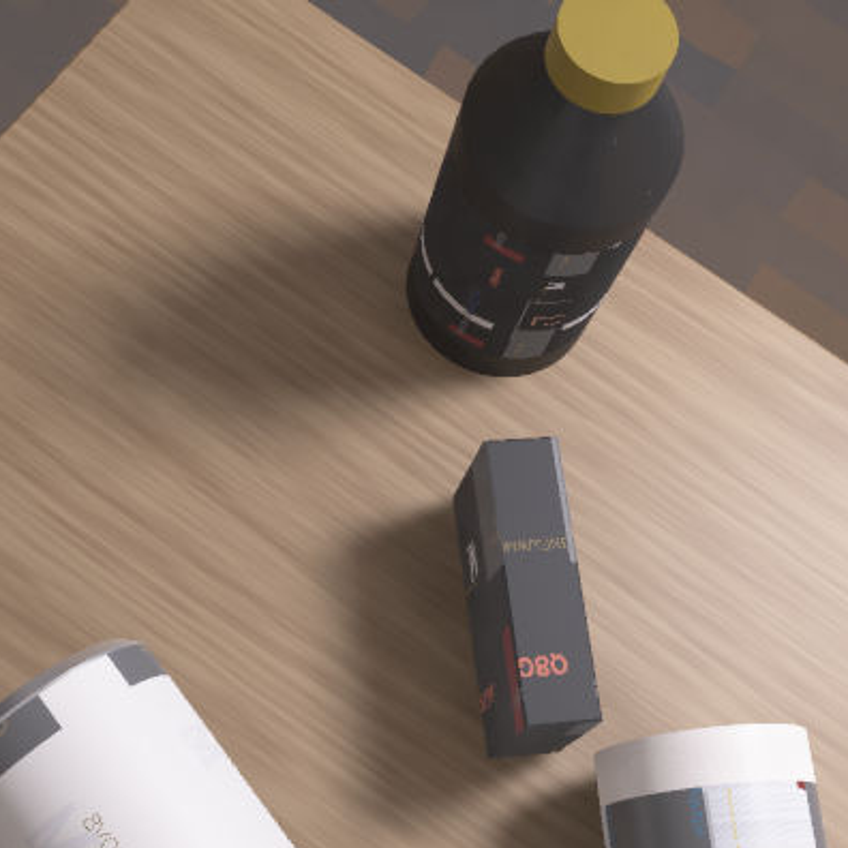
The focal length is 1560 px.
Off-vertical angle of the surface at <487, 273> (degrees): 0
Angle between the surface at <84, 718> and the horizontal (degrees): 11
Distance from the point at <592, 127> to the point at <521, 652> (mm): 137
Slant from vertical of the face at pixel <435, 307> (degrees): 0
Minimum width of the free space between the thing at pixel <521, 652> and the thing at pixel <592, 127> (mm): 39
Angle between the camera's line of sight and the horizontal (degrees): 66
